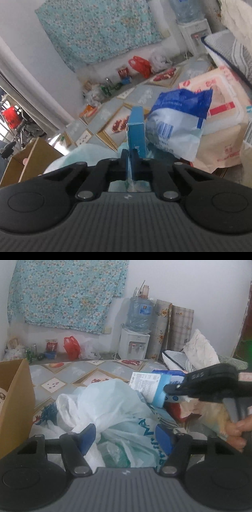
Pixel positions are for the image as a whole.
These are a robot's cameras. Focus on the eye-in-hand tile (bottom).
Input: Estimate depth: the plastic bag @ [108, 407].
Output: Somewhere near 7.8 inches.
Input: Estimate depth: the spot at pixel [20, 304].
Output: Somewhere near 47.0 inches.
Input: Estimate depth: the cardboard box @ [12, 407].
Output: Somewhere near 6.8 inches.
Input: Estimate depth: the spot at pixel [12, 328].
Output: Somewhere near 51.5 inches.
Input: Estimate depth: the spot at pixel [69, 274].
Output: Somewhere near 47.5 inches.
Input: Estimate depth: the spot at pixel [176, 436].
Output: Somewhere near 3.8 inches.
